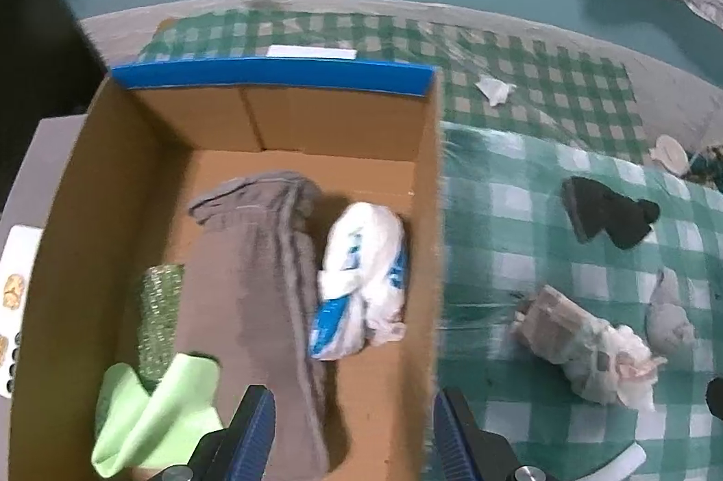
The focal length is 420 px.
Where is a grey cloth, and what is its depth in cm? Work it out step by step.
Location: (249, 280)
Opposite edges: (176, 333), (308, 328)
Size in the image = sqrt((308 - 176)^2 + (333 - 328)^2) = 132 px
True size ≈ 8.3 cm
Distance from the camera = focal length * true size / size in the image = 420 * 8.3 / 132 = 26.4 cm
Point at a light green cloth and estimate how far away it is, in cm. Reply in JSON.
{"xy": [157, 432], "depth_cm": 23.5}
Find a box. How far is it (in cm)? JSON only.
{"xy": [168, 129], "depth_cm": 30.5}
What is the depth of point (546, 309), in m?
0.266
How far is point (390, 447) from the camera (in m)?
0.269
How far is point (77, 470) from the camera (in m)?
0.234
